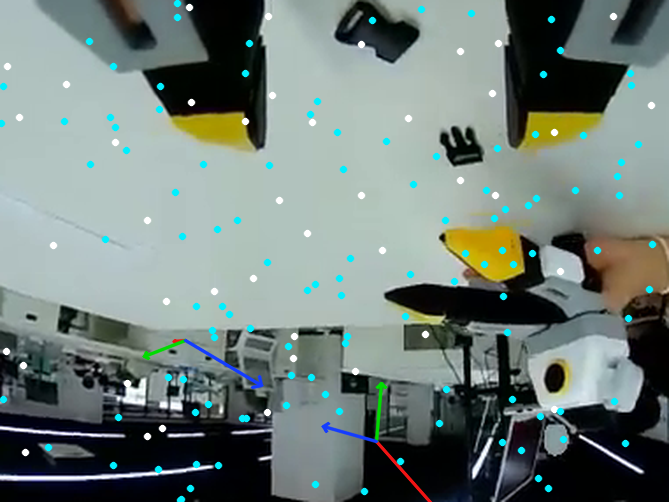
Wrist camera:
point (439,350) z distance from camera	2040 mm
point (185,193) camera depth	281 mm
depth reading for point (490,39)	132 mm
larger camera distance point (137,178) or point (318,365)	point (318,365)
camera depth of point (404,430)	5176 mm
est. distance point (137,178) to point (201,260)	187 mm
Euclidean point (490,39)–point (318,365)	4736 mm
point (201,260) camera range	429 mm
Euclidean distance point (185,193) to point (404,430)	5775 mm
